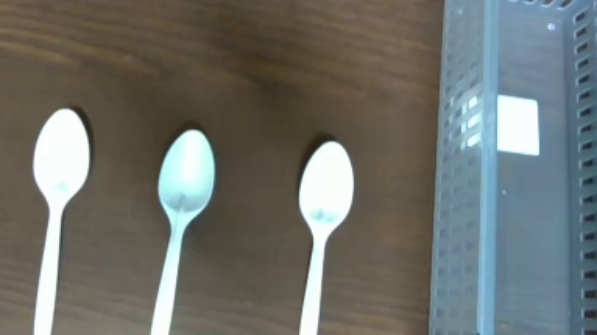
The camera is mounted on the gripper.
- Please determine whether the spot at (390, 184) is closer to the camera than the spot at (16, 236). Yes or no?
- No
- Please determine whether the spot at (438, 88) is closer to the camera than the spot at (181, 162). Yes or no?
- No
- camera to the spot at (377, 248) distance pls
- About 36.7 cm
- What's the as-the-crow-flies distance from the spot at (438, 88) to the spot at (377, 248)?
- About 13.6 cm
